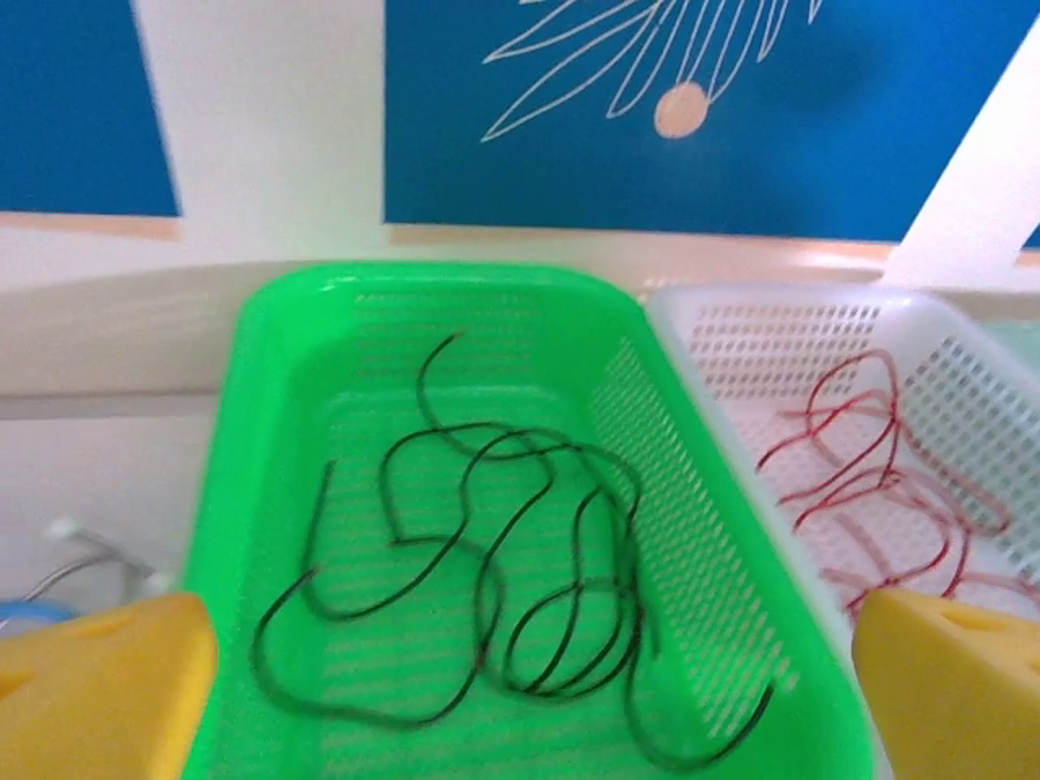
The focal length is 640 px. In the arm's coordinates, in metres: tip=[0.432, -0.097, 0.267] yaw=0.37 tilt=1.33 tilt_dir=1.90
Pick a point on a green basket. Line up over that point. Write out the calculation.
Green basket: at (558, 350)
Going straight down, the gripper lands: below the picture
Error right in the picture ≈ 0.055 m
Error up in the picture ≈ 0.342 m
Picture right, in the arm's axes = (cos(yaw), sin(yaw)) = (cos(0.37), sin(0.37)) = (0.932, 0.362)
Picture up, in the arm's axes = (-sin(yaw), cos(yaw)) = (-0.362, 0.932)
Move = error right * picture right + error up * picture up = 0.055 * (0.932, 0.362) + 0.342 * (-0.362, 0.932) = (-0.073, 0.339) m
Goal = tip + move = (0.432, -0.097) + (-0.073, 0.339) = (0.359, 0.242) m
Distance to move = sqrt((-0.073)^2 + 0.339^2) = 0.347 m
Lined up before moving (within 0.02 m)? 0.347 >= 0.02, so no
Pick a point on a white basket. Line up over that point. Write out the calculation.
White basket: at (749, 348)
Going straight down, the gripper lands: below the picture
Error right in the picture ≈ 0.205 m
Error up in the picture ≈ 0.355 m
Picture right, in the arm's axes = (cos(yaw), sin(yaw)) = (cos(0.37), sin(0.37)) = (0.932, 0.362)
Picture up, in the arm's axes = (-sin(yaw), cos(yaw)) = (-0.362, 0.932)
Move = error right * picture right + error up * picture up = 0.205 * (0.932, 0.362) + 0.355 * (-0.362, 0.932) = (0.063, 0.405) m
Goal = tip + move = (0.432, -0.097) + (0.063, 0.405) = (0.495, 0.308) m
Distance to move = sqrt(0.063^2 + 0.405^2) = 0.410 m
Lined up before moving (within 0.02 m)? 0.410 >= 0.02, so no
